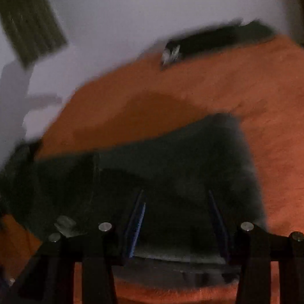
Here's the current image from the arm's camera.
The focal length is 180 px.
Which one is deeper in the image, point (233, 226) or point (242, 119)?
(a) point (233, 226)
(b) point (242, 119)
b
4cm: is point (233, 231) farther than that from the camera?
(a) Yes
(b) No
a
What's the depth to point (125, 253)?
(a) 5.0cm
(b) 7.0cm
b
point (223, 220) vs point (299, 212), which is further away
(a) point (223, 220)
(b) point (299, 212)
b
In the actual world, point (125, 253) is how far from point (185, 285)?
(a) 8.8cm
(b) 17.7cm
b
